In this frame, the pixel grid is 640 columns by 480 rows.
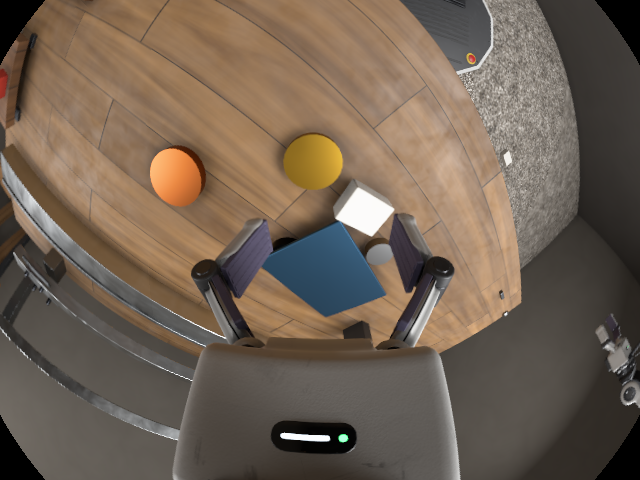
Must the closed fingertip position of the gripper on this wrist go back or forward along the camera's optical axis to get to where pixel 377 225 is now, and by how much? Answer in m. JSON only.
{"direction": "forward", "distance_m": 0.143}

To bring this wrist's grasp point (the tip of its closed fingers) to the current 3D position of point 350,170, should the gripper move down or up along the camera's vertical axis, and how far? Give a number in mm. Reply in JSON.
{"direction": "up", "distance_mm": 82}

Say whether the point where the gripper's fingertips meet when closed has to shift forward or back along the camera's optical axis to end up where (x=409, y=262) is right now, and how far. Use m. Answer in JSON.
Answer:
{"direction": "back", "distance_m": 0.030}

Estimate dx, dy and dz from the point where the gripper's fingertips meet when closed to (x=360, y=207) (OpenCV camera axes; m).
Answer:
(0.046, -0.035, 0.126)

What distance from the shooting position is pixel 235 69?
0.18m

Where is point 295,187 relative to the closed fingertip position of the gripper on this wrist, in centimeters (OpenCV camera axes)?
(-3.4, -6.3, 13.8)

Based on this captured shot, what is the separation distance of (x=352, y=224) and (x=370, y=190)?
49mm

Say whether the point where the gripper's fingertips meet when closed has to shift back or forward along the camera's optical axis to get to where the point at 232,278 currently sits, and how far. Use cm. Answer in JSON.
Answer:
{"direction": "back", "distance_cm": 3.4}

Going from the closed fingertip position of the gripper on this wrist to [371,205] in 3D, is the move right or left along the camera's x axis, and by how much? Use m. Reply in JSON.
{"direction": "right", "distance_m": 0.060}

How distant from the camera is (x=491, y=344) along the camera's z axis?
155.9 centimetres

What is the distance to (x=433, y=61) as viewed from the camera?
6.79 inches

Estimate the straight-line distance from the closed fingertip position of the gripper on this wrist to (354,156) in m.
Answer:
0.16

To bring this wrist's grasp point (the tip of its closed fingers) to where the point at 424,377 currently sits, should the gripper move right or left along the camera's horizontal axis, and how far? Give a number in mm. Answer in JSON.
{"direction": "right", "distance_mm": 23}

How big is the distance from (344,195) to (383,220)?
2.36 inches

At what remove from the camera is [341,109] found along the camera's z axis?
21.6cm

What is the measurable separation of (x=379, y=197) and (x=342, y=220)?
0.182 feet

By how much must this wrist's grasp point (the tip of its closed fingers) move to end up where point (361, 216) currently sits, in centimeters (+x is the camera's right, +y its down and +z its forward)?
(4.9, -2.5, 13.4)

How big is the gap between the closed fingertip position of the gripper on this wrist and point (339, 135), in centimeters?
15.4

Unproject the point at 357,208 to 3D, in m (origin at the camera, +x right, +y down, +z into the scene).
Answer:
(0.046, -0.038, 0.263)

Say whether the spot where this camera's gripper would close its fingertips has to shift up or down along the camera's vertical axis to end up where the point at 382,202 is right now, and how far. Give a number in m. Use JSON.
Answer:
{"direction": "up", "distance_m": 0.041}
